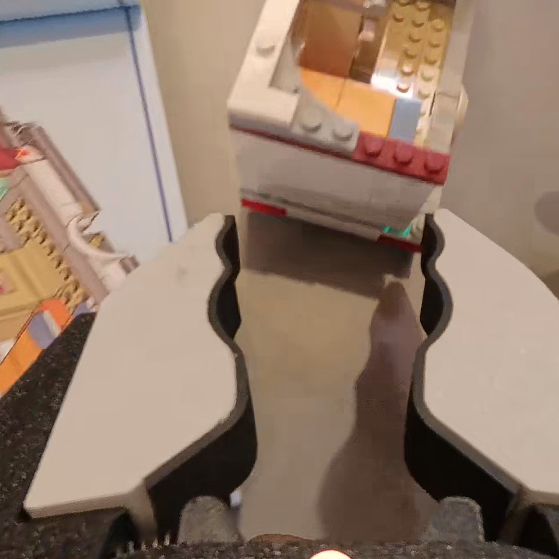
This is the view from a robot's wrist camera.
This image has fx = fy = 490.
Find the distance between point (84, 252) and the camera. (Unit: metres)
About 0.172 metres.
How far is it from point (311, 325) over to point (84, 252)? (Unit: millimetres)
About 80 millimetres.
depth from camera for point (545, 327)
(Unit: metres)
About 0.082 metres.
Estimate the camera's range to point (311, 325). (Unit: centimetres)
About 16.8 centimetres.
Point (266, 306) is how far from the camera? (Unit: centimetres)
About 17.0 centimetres.
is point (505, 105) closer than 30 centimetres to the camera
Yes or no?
Yes.
